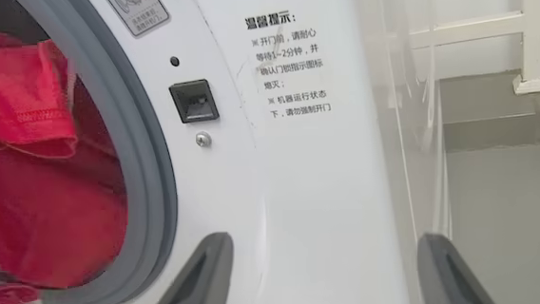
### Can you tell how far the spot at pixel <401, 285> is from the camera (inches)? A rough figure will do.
9 in.

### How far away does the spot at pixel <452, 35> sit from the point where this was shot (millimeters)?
851 mm.

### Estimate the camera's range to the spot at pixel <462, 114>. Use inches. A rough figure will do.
34 in.

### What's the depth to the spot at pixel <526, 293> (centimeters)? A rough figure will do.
57 cm.

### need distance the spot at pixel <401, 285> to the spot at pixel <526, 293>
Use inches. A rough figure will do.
18 in.

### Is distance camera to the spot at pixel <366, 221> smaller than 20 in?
Yes.

